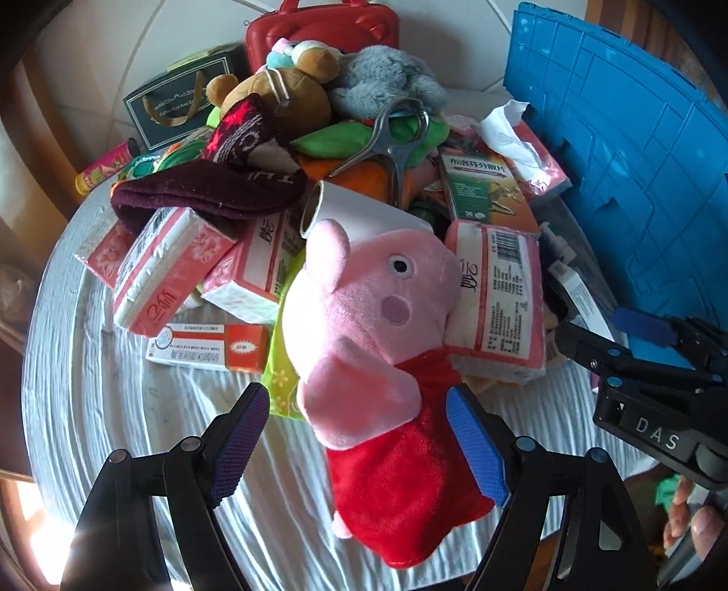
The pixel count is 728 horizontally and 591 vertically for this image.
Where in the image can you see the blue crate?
(637,150)

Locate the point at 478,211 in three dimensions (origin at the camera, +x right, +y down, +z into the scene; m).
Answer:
(0.109, -0.091, 0.228)

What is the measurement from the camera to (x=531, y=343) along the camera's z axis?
160mm

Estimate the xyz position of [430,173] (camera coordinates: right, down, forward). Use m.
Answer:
(0.078, -0.150, 0.274)

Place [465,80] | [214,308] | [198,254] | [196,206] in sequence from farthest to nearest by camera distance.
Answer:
[465,80] > [214,308] > [198,254] > [196,206]

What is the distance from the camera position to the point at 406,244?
15.7cm

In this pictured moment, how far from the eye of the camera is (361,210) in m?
0.19

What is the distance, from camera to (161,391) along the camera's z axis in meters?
0.23

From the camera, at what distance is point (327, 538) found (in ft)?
0.57

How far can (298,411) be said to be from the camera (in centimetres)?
17.1

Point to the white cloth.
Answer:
(91, 409)

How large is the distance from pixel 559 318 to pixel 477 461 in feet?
0.68

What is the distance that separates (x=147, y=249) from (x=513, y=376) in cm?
28.0

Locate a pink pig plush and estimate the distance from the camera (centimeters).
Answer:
(369, 318), 13.4 centimeters

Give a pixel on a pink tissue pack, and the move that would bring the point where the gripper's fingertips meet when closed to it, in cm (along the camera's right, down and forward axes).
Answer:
(498, 296), offset (9.4, -4.4, 4.1)

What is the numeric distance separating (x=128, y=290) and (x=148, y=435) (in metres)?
0.16

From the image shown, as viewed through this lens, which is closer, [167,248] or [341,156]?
[167,248]

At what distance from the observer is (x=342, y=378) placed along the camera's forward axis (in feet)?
0.34

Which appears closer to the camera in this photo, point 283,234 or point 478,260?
point 478,260

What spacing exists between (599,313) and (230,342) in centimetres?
32.5

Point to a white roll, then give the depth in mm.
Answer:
(360, 212), 186 mm

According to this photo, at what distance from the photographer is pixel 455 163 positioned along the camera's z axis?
0.27 m
